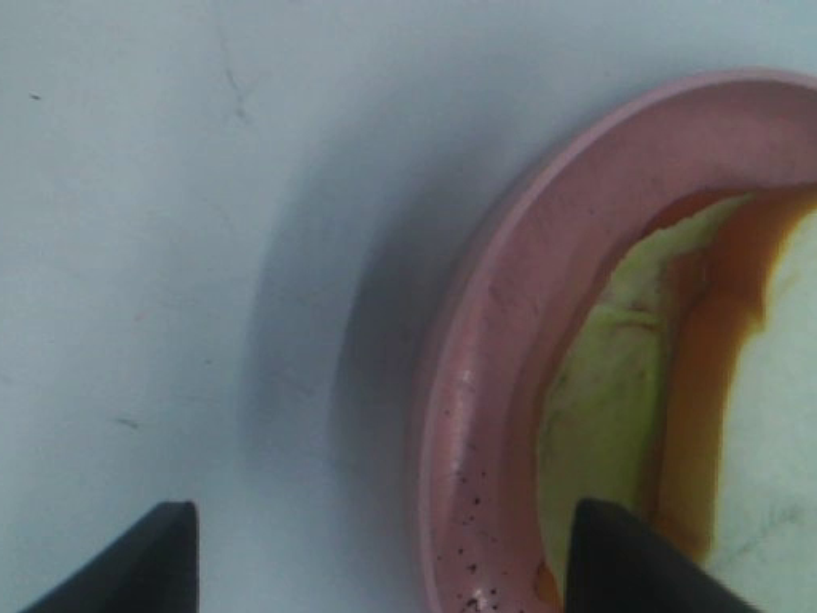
Is the pink plate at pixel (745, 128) less than 70 millimetres away from the gripper tips or not? Reply YES or NO. Answer: NO
